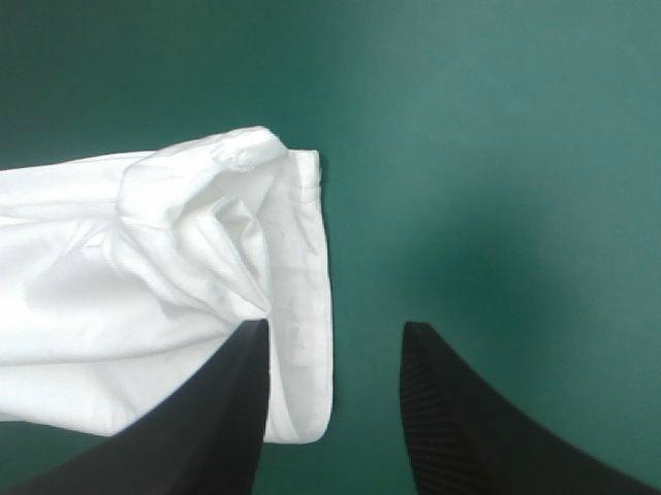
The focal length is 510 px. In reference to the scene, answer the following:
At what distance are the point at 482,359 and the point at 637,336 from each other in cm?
6.1

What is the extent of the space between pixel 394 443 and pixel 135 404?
0.138 m

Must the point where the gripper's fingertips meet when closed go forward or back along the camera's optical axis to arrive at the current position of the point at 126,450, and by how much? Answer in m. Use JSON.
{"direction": "back", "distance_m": 0.054}

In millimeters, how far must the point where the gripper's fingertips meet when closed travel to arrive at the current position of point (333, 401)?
134

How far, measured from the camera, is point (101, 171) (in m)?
0.279

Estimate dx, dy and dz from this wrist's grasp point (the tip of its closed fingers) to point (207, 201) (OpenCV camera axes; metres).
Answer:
(-0.053, -0.042, 0.094)

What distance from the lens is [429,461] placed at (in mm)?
94

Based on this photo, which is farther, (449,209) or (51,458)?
(51,458)

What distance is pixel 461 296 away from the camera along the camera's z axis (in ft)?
0.740

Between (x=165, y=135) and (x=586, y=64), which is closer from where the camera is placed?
(x=586, y=64)

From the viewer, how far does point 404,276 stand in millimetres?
233

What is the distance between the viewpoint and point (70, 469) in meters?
0.063

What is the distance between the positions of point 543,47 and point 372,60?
7.2 centimetres

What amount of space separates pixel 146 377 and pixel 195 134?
0.433 ft

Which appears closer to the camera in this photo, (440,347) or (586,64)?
(440,347)

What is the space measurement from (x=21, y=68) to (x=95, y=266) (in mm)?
135

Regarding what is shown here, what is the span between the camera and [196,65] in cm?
26.3

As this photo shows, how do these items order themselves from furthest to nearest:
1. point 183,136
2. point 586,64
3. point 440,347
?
1. point 183,136
2. point 586,64
3. point 440,347

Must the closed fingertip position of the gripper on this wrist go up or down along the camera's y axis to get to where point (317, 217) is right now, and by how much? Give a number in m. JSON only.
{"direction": "up", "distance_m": 0.035}

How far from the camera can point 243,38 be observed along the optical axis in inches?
10.02

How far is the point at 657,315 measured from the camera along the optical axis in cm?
20.3

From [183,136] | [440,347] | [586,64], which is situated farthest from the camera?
[183,136]

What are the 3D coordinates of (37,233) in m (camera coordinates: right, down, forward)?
(-0.158, 0.005, 0.279)

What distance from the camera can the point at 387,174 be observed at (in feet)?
0.768

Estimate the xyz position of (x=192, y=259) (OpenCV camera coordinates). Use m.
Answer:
(-0.057, 0.015, 0.212)

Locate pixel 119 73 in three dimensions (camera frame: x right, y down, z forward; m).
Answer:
(-0.113, -0.081, 0.278)

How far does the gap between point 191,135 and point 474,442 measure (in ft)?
0.746
